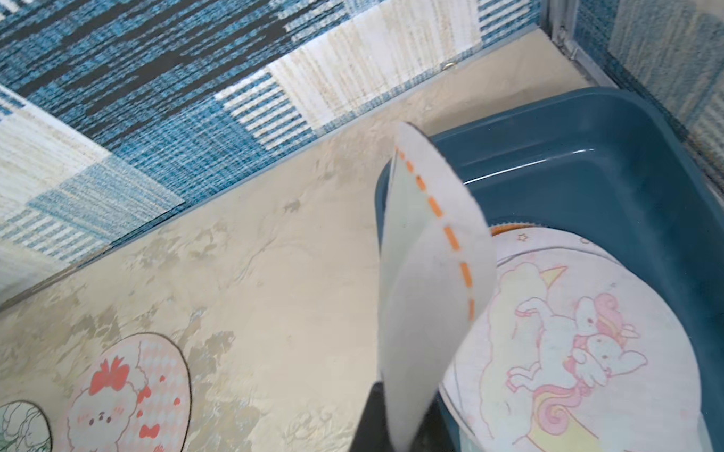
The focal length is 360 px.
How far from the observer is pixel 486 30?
1.446ft

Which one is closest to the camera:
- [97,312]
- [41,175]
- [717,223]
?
[717,223]

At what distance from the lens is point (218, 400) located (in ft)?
1.329

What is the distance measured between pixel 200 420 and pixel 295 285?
0.156 m

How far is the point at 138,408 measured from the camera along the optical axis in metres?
0.437

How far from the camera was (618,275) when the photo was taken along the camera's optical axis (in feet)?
0.949

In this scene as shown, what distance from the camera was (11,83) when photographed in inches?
14.70

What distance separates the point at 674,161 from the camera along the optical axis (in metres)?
0.254

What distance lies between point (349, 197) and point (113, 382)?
34.0 centimetres

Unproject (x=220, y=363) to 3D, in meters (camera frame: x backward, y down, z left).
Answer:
(-0.421, 0.139, 0.151)

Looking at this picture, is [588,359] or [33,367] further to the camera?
[33,367]

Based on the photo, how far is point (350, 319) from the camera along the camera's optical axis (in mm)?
380

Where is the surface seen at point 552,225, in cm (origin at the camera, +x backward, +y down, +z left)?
(-33.3, -0.1, -18.7)

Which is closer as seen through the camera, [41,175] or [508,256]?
[508,256]

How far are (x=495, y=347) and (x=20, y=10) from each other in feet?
1.590

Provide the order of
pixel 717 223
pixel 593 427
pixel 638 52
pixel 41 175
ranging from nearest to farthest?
1. pixel 717 223
2. pixel 593 427
3. pixel 638 52
4. pixel 41 175

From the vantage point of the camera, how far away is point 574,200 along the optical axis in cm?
33.3

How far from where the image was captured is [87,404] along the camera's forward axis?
18.34 inches

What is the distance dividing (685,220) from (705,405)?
0.424 ft

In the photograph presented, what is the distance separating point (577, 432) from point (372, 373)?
178 mm

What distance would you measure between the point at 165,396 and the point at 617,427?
44.0 cm

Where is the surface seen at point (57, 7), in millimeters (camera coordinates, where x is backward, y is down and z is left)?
(-329, -177, 259)

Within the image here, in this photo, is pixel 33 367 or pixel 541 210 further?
pixel 33 367
